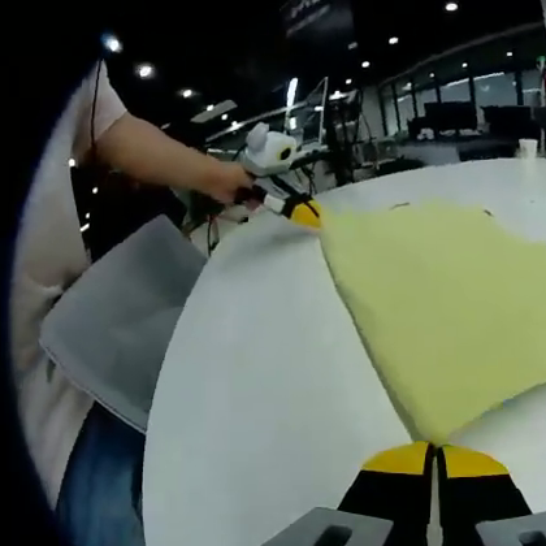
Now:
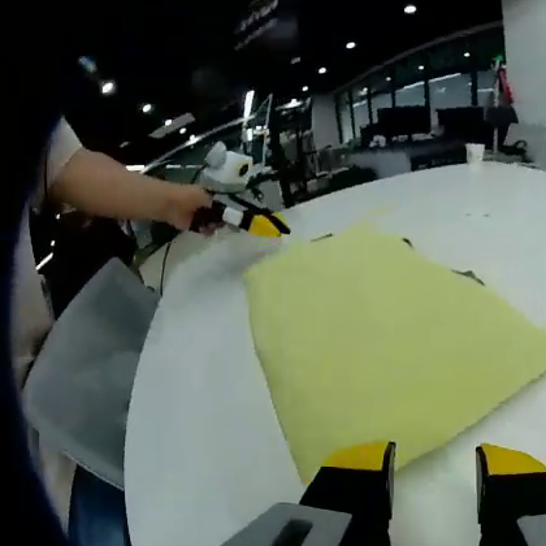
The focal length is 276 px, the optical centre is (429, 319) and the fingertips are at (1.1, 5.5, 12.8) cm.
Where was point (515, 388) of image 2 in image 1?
out of view
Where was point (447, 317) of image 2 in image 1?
[538, 279]
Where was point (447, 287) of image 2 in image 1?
[533, 256]
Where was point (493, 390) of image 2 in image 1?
out of view
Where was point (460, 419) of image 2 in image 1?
[545, 372]
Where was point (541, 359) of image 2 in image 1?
out of view
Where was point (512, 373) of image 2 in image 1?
out of view
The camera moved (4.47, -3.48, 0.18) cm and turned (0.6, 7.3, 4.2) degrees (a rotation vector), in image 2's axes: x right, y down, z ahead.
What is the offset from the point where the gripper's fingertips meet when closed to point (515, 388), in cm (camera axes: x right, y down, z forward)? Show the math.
Match in image 1: out of view, so can't triangulate
Depth by eye ≈ 17.3 cm
Right of the camera ≈ 5.7 cm
Down from the camera ≈ 4.6 cm
From the fingertips = (right, down, depth) - fingertips = (5.7, 4.6, 17.3) - (1.1, 5.5, 12.8) = (4.6, -0.9, 4.5) cm
Between the fingers? no
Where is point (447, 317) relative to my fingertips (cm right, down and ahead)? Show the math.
Match in image 1: (538, 279)
Lens distortion: too large to triangulate
Depth by eye ≈ 23.2 cm
Right of the camera = (x - centre x) × depth / focal length = (447 - 429) × 23.2 / 276 = 1.5 cm
Down from the camera = (y - centre y) × depth / focal length = (317 - 319) × 23.2 / 276 = -0.2 cm
From the fingertips = (right, down, depth) - fingertips = (1.5, -0.2, 23.2) - (1.1, 5.5, 12.8) = (0.4, -5.7, 10.4) cm
Between the fingers? no
